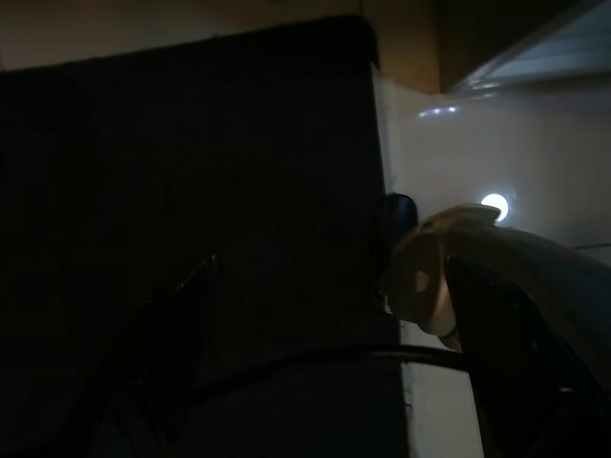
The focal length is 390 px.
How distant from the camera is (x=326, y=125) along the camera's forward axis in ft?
1.907

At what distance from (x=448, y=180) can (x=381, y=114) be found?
146mm

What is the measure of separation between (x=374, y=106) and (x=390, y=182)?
0.121 meters

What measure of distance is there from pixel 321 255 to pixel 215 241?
0.166 metres

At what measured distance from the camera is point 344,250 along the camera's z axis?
59.6cm

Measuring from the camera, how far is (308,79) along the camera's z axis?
57.6cm

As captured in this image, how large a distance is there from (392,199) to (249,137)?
0.235 metres

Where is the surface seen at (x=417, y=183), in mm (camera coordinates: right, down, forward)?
(171, -64, 611)

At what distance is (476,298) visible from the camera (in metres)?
0.091

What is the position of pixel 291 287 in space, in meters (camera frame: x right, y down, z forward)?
(-0.027, 0.098, 0.604)

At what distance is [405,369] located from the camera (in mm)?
627

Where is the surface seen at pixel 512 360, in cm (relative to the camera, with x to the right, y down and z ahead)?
(4.2, 2.8, 7.9)

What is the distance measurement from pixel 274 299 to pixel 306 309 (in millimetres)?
53

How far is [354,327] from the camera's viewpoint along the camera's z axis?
0.603m

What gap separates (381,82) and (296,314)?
1.249ft

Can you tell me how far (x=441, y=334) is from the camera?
0.216 metres

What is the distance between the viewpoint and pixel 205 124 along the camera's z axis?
596mm

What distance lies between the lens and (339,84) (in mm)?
573
